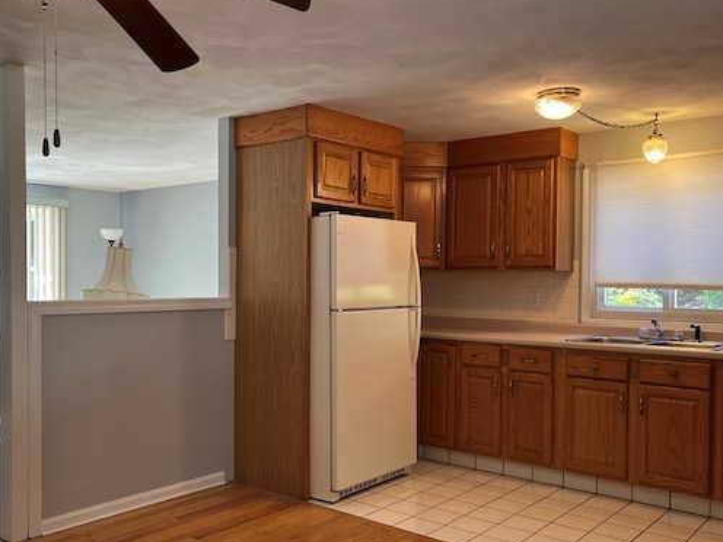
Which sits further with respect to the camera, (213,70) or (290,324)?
(290,324)

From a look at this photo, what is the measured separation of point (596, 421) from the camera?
4.16m

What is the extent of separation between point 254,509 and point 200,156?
310 cm

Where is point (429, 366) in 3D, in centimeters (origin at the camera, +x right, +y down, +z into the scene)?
(46, 65, 491)

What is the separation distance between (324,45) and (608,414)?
260cm

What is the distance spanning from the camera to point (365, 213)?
458cm

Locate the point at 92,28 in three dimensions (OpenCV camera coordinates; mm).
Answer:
(-1036, -934, 2740)

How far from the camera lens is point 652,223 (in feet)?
15.1

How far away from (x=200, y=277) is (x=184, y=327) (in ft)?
11.5

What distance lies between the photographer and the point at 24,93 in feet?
10.9

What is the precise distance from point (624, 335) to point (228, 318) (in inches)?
98.4

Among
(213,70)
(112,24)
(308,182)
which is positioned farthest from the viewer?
(308,182)

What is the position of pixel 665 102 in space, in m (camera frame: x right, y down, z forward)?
(1.64, -0.91, 4.00)

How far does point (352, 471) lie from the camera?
402 cm

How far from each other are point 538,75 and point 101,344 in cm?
255

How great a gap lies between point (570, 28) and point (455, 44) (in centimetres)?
45

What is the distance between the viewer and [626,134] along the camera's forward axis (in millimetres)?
4699

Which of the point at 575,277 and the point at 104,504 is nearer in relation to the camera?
the point at 104,504

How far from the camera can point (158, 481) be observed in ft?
12.9

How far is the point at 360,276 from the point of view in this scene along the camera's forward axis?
4.10 metres

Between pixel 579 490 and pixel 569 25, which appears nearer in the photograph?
pixel 569 25

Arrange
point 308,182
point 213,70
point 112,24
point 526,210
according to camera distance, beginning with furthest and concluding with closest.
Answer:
point 526,210
point 308,182
point 213,70
point 112,24

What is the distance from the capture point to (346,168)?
4264mm
